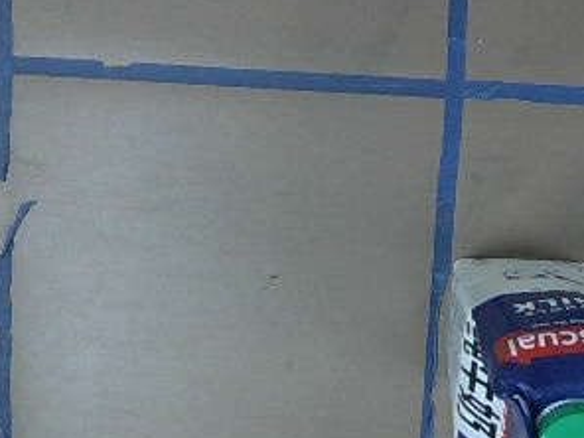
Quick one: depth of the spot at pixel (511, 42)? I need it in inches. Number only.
18.6
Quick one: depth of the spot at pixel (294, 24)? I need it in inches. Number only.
19.3
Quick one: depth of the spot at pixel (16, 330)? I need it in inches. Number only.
21.5
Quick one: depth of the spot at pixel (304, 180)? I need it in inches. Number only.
19.9
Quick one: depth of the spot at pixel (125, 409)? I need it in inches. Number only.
21.5
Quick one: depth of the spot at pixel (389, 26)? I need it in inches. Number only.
19.0
